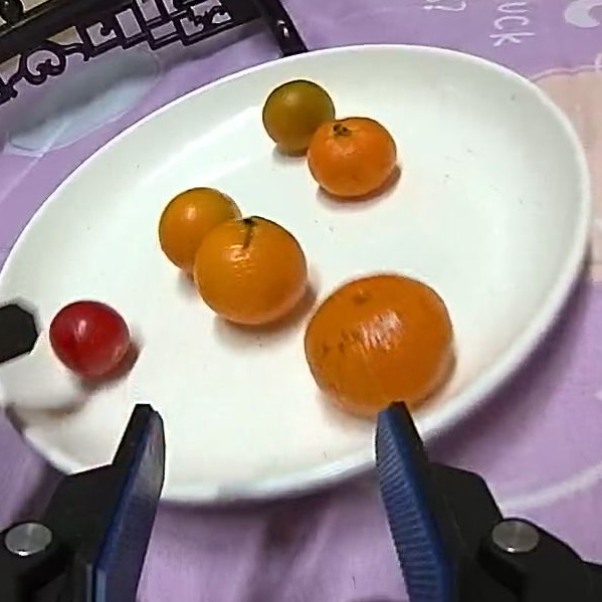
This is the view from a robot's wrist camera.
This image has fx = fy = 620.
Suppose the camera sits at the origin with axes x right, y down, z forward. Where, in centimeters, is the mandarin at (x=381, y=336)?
(3.0, 2.0, 17.2)
